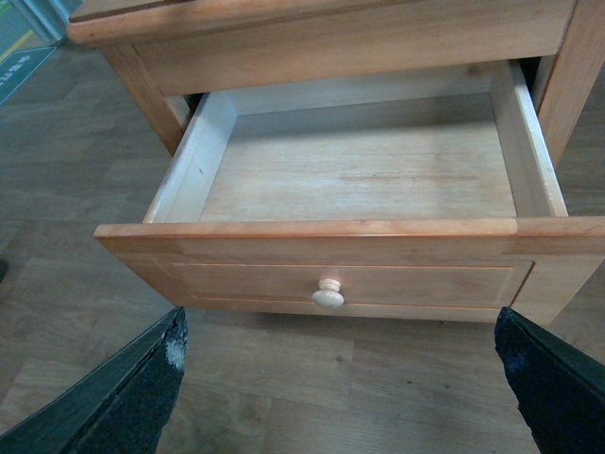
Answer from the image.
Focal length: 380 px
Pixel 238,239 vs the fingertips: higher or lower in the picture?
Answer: higher
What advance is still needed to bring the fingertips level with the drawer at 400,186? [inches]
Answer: 11.7
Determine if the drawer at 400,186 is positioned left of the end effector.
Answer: nope
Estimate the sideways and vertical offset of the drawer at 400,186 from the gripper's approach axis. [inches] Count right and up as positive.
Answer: 3.7, -3.6
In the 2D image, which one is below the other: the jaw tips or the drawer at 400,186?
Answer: the jaw tips
